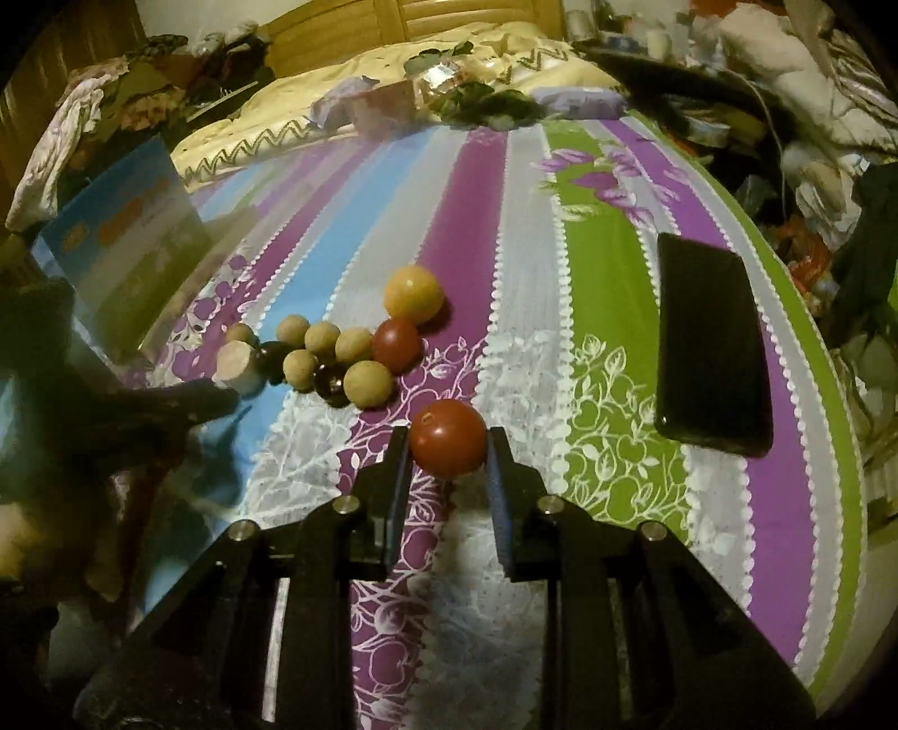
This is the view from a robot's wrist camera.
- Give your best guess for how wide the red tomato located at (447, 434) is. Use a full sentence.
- Side to side, the width of the red tomato located at (447, 434) is about 1.0 inches.
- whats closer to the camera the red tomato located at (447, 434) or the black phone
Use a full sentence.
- The nearer to the camera, of the red tomato located at (447, 434) and the black phone, is the red tomato.
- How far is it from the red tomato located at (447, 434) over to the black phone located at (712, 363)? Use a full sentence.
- Taking depth into account, the red tomato located at (447, 434) and the black phone located at (712, 363) are 6.0 inches apart.
